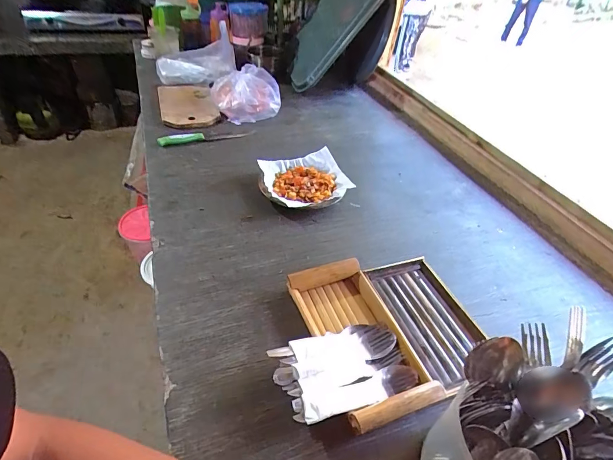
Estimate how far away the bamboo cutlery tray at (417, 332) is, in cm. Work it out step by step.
Opposite edges: (348, 258), (419, 410)
True size ≈ 25.2 cm
Apparent size = √((419 - 348)² + (410 - 258)²) = 168 px
Focal length ≈ 360 px
Depth = focal length · true size / apparent size = 360 · 25.2 / 168 = 54.0 cm
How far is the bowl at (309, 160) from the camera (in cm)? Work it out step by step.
Opposite edges: (261, 191), (345, 174)
True size ≈ 19.2 cm
Apparent size = √((345 - 261)² + (191 - 174)²) = 86 px
Depth = focal length · true size / apparent size = 360 · 19.2 / 86 = 80.4 cm
